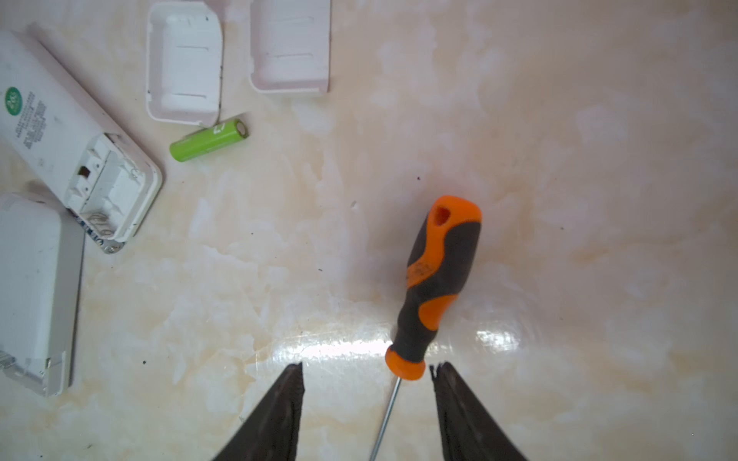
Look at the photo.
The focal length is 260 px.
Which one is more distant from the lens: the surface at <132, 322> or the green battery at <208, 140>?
The surface at <132, 322>.

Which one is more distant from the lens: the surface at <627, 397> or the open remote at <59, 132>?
The open remote at <59, 132>.

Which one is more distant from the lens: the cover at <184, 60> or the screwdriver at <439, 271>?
The cover.

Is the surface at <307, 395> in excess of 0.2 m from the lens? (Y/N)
N.

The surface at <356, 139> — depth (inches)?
5.1 in.

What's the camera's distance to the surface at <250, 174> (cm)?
14.3 cm.

